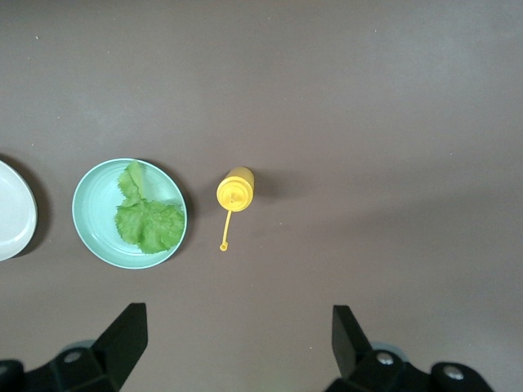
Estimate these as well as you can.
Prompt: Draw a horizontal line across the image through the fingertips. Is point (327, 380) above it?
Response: no

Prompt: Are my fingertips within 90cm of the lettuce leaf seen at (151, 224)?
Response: yes

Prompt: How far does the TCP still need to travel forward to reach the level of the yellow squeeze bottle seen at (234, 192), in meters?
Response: 0.256m

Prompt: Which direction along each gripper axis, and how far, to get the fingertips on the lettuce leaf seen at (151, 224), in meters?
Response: 0.183m left, 0.035m down, 0.395m forward

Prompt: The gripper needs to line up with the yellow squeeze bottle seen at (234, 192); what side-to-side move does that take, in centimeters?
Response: 2.4cm left

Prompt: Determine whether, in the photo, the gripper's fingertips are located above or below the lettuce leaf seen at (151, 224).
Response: below

